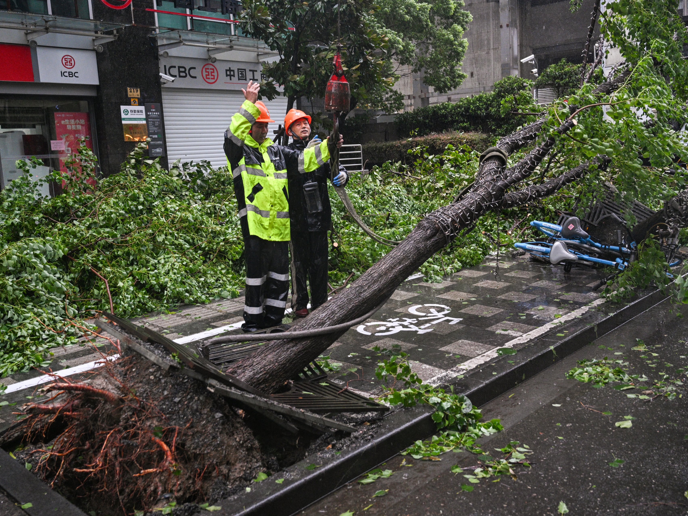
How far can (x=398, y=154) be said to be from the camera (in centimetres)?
2352

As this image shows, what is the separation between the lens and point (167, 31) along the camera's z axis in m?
13.5

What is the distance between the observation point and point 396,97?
78.8 feet

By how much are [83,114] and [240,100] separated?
476 cm

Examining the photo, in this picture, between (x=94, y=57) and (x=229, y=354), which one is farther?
(x=94, y=57)

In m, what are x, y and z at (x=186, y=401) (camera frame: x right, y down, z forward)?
(-0.84, 0.76, 3.19)

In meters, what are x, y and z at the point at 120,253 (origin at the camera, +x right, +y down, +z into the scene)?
(-2.66, -0.05, 7.14)

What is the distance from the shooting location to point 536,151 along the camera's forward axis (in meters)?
5.32

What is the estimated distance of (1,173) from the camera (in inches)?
468

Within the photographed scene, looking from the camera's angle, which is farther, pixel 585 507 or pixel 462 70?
pixel 462 70

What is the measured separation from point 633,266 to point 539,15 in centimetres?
2824

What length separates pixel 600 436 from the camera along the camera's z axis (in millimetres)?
3741

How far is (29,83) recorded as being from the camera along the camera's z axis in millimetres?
11974

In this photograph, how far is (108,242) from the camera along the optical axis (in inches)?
283

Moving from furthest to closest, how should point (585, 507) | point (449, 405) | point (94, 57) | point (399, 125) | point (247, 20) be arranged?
1. point (399, 125)
2. point (94, 57)
3. point (247, 20)
4. point (449, 405)
5. point (585, 507)

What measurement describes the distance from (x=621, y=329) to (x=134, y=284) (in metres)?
5.38

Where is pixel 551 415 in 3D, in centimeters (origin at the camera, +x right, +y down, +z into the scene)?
(143, 108, 409)

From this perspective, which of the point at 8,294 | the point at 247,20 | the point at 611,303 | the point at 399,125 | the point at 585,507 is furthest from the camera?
the point at 399,125

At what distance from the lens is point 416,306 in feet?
22.0

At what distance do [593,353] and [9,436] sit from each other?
4629 mm

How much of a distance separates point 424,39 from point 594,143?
78.1 feet

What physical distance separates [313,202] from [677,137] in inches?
127

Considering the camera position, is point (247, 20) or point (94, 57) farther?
point (94, 57)
